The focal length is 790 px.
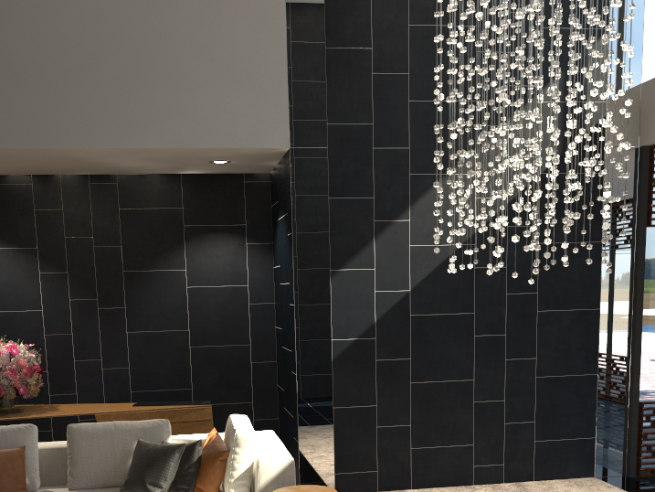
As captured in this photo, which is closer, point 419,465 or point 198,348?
point 419,465

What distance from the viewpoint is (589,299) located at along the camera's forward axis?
684 cm

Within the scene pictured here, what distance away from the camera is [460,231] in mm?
5219

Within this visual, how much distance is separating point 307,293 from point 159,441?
5.91 feet

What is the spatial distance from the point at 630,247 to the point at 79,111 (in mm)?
4585

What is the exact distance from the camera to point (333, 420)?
6.37 meters

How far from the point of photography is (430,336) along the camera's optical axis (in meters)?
6.56

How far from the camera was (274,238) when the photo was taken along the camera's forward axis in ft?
24.7

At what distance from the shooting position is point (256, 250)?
7.63 m

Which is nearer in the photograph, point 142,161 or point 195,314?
point 142,161

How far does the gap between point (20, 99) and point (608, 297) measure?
4.95 meters

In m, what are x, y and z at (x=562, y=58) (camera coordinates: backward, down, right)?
(-6.88, -1.45, 1.88)

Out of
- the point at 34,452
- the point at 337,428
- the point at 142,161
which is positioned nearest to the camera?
the point at 34,452

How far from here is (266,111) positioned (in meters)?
6.41

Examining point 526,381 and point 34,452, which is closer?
point 34,452

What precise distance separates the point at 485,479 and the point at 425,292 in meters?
1.70

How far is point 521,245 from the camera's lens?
6.74 meters

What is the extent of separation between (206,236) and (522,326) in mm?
3008

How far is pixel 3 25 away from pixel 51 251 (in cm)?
200

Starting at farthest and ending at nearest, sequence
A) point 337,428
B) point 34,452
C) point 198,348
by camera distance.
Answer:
point 198,348
point 337,428
point 34,452

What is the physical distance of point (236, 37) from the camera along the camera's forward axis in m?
6.40

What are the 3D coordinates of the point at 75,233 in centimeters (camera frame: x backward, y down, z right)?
(-733, -11, -231)

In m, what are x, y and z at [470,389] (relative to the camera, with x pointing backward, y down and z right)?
(-6.60, 1.19, 1.21)
